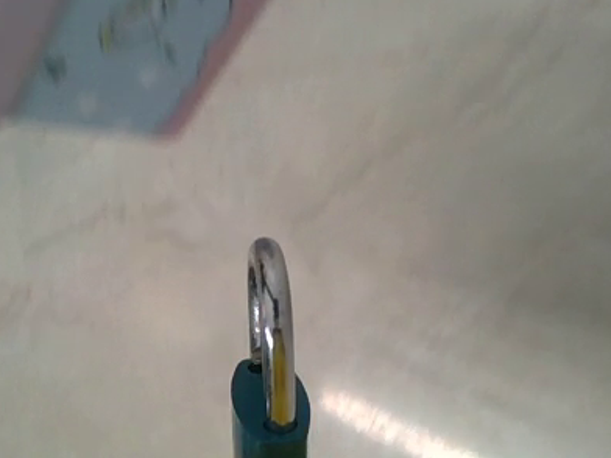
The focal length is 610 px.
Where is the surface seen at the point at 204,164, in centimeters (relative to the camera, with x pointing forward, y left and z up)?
(19.5, 3.2, 2.0)

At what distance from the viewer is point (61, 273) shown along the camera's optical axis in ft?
0.807

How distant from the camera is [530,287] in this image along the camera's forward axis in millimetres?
135

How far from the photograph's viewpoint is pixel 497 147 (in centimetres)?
13.9

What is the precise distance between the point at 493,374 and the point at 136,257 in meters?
0.131

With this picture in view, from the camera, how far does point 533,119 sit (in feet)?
0.442

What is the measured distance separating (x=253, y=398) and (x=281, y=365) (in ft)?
0.034

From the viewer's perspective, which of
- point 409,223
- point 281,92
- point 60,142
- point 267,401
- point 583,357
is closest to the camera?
point 267,401

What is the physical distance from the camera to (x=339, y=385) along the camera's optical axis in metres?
0.165

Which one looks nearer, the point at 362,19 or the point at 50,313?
the point at 362,19

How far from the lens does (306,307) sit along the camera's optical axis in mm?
171

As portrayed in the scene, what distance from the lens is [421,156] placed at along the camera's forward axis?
0.150m

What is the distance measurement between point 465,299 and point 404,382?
0.088 ft

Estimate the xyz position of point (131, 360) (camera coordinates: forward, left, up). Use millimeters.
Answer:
(219, 64, -48)

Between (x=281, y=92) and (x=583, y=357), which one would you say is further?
(x=281, y=92)

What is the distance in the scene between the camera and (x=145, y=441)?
21.5 cm

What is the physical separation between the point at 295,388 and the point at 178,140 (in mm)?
137

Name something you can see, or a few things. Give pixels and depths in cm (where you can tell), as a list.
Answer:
- pale marbled table (529, 215): 13.5 cm
- pale blue tin (78, 13)
- padlock (271, 426): 8.2 cm
